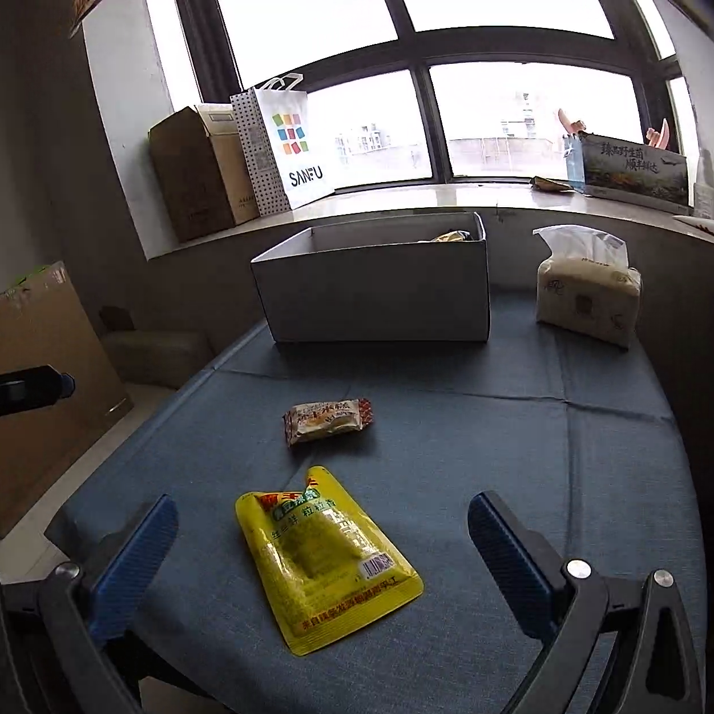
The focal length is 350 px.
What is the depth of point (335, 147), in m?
0.99
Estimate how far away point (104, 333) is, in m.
1.24
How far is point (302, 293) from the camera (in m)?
0.43
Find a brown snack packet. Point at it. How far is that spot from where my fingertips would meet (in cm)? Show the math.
Where the fingertips would meet: at (321, 491), depth ≈ 12.9 cm
Brown snack packet: at (327, 420), depth ≈ 29.8 cm
Forward = object depth - fingertip depth = 29.8 - 12.9 = 16.9 cm
Right of the fingertips ≈ 0.7 cm
Down from the fingertips ≈ -1.5 cm
Total distance = sqrt(forward^2 + right^2 + down^2) = sqrt(16.9^2 + 0.7^2 + (-1.5)^2) = 17.0 cm
